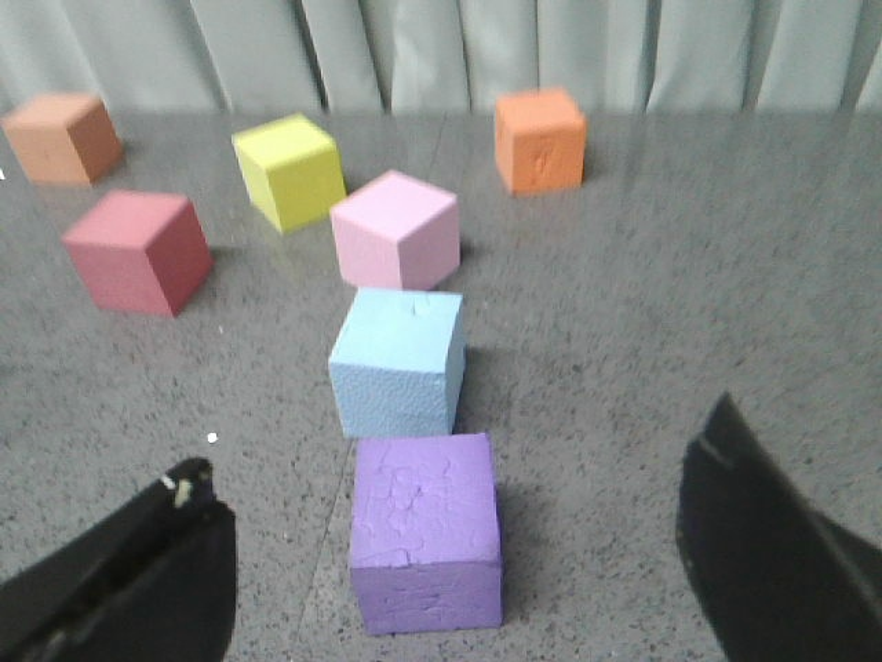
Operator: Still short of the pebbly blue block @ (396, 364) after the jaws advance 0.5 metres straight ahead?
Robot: No
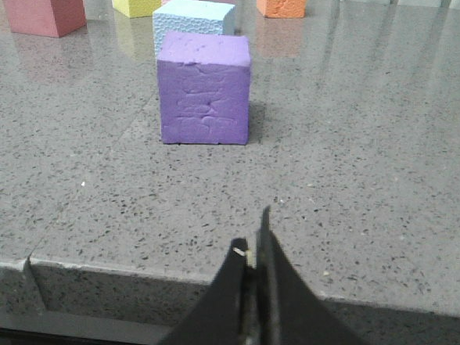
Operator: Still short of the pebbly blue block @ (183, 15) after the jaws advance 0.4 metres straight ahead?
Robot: No
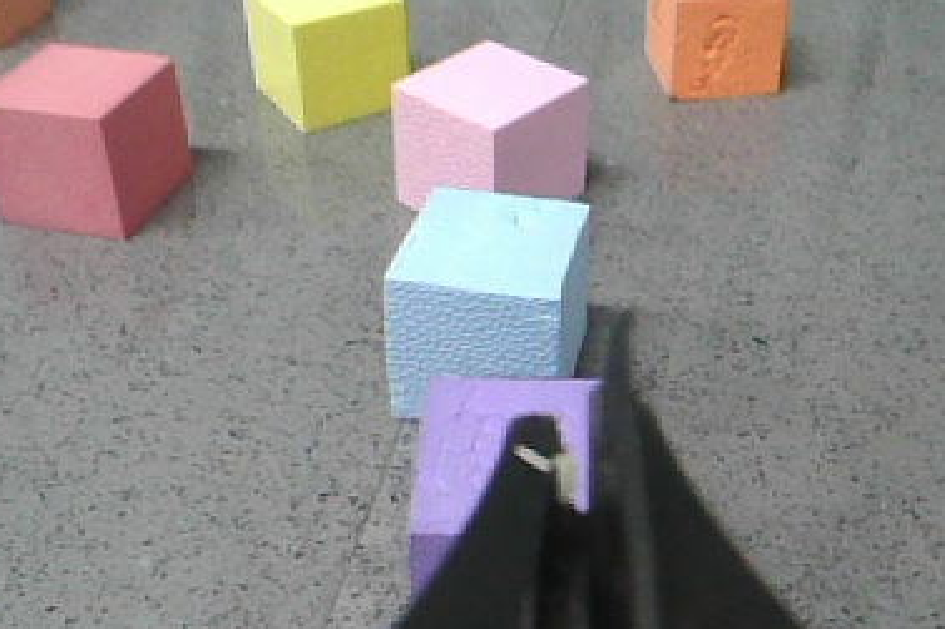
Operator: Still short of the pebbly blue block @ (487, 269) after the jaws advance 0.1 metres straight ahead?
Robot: Yes
